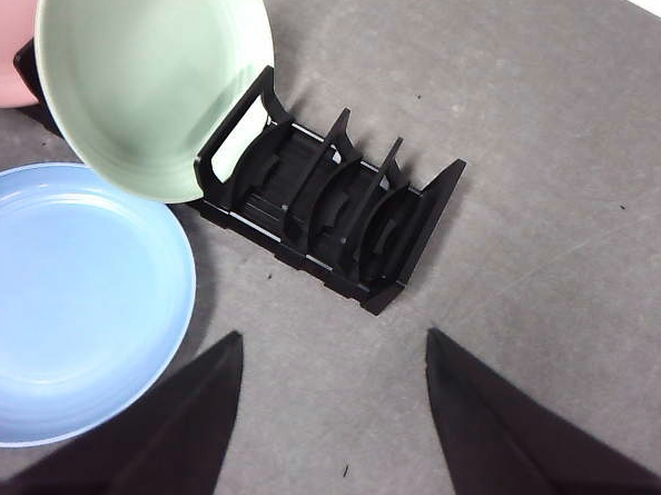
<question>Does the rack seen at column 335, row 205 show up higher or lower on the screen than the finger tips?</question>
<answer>higher</answer>
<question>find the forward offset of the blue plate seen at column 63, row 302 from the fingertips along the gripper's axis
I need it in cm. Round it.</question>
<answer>22 centimetres</answer>
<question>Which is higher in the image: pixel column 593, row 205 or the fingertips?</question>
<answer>pixel column 593, row 205</answer>
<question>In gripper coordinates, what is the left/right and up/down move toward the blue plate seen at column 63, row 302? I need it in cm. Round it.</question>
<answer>left by 20 centimetres / down by 11 centimetres</answer>
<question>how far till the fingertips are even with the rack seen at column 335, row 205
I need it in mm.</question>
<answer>302 millimetres</answer>
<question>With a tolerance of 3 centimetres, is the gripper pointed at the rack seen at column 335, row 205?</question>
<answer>no</answer>
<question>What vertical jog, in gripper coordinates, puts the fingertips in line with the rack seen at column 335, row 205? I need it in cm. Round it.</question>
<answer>down by 7 centimetres</answer>
